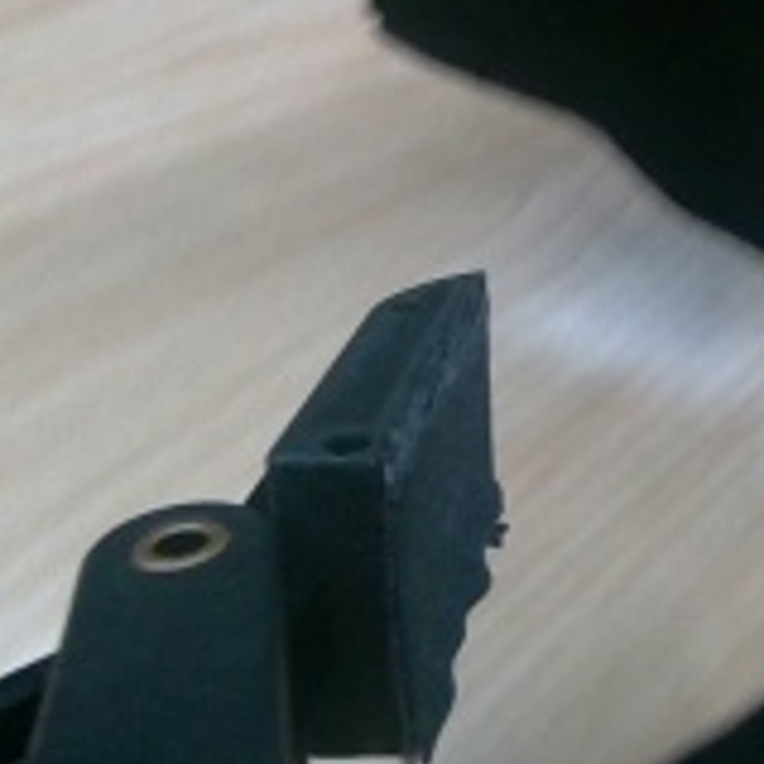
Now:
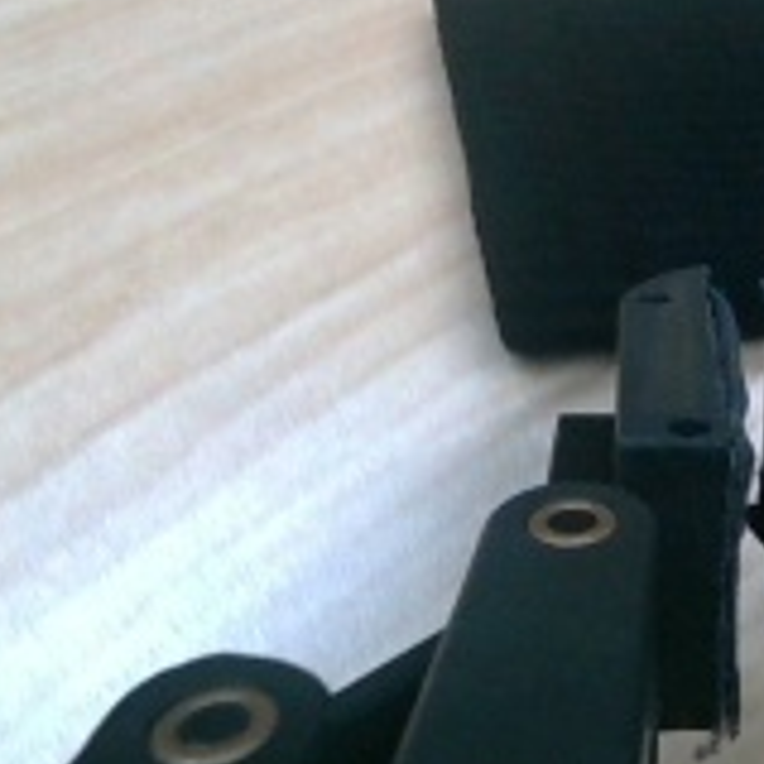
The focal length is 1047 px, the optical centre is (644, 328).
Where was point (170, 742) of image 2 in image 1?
on the gripper
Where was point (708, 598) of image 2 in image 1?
on the gripper
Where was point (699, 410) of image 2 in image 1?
on the gripper
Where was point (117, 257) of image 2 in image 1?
out of view
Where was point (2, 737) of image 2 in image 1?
out of view
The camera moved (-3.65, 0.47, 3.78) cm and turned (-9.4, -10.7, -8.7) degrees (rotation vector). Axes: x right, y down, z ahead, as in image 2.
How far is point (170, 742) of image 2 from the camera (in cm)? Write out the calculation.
Match in image 1: it moves with the camera, so can't triangulate
Depth by eye ≈ 5.6 cm
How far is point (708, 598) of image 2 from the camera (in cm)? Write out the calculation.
Match in image 1: it moves with the camera, so can't triangulate
Depth by eye ≈ 7.8 cm
